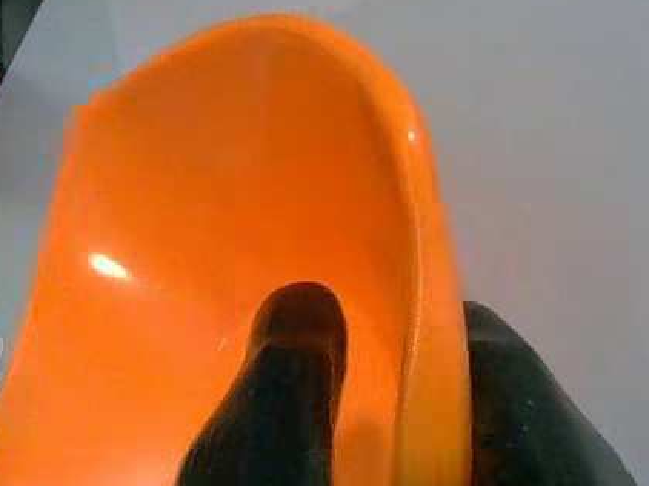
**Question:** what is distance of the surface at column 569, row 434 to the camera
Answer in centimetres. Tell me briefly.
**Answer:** Roughly 6.2 centimetres.

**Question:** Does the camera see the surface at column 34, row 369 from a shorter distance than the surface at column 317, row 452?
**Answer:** No.

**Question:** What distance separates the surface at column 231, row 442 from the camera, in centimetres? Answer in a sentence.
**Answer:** That's 6.3 centimetres.

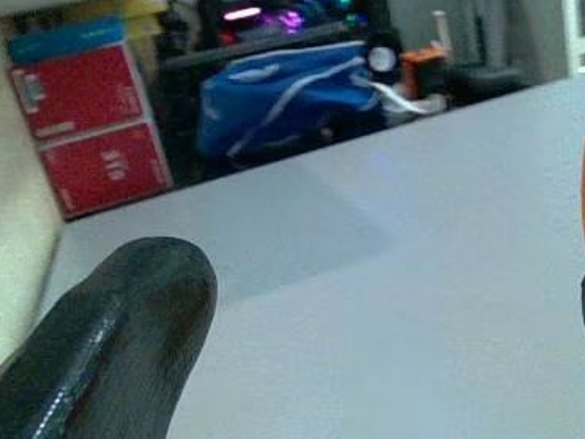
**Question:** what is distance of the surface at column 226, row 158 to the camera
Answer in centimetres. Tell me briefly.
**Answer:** Roughly 101.3 centimetres.

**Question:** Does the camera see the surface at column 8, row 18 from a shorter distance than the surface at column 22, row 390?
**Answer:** No.

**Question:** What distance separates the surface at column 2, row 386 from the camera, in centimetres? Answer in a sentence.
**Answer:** That's 6.6 centimetres.

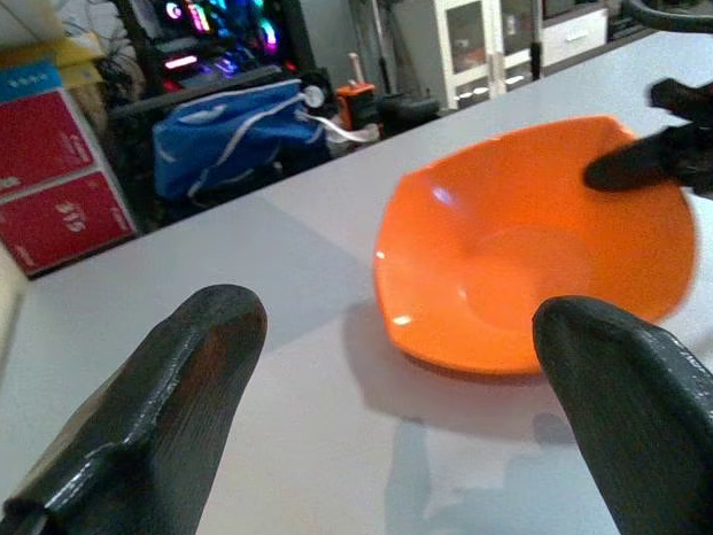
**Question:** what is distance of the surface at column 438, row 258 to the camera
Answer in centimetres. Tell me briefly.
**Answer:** Roughly 34.6 centimetres.

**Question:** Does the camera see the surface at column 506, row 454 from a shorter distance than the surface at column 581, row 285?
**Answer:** Yes.

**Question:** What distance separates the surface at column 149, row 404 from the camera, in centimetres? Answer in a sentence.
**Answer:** That's 6.1 centimetres.

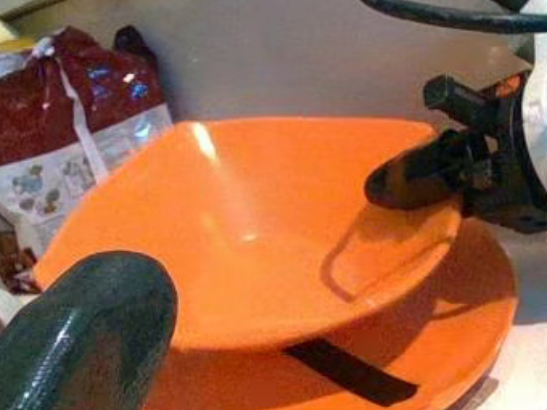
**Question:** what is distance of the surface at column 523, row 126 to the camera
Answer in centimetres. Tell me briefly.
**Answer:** Roughly 23.1 centimetres.

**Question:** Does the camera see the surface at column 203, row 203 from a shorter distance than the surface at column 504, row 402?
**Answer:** No.

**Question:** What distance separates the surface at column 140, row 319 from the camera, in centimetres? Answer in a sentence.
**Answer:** That's 8.7 centimetres.

